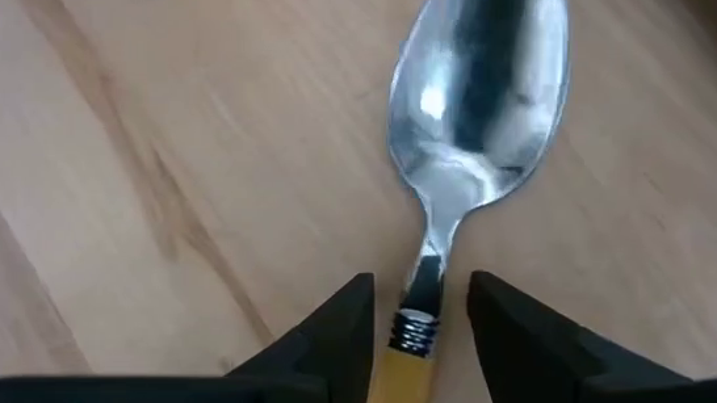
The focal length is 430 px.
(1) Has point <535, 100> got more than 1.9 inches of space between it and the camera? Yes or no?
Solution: Yes
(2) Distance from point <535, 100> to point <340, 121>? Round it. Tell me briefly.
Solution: Around 2 inches.
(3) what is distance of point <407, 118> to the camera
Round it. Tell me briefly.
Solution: It's roughly 4 inches from the lens.
